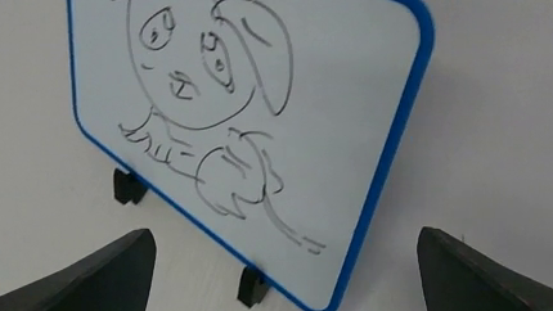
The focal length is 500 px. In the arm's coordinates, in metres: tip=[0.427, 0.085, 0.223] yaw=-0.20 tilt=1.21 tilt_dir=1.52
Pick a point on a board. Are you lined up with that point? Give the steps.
Board: pixel (248, 71)
Where the gripper would land if lowered straight down: (403, 297)
Gap right in the picture ≈ -0.063 m
Gap up in the picture ≈ 0.123 m
Picture right, in the arm's axes = (cos(yaw), sin(yaw)) = (cos(-0.20), sin(-0.20)) = (0.980, -0.199)
Picture up, in the arm's axes = (-sin(yaw), cos(yaw)) = (0.199, 0.980)
Move = gap right * picture right + gap up * picture up = -0.063 * (0.980, -0.199) + 0.123 * (0.199, 0.980) = (-0.037, 0.133) m
Goal = tip + move = (0.427, 0.085) + (-0.037, 0.133) = (0.390, 0.218) m
Distance to move = sqrt((-0.037)^2 + 0.133^2) = 0.138 m
Lined up (within 0.02 m)? 0.138 >= 0.02, so no
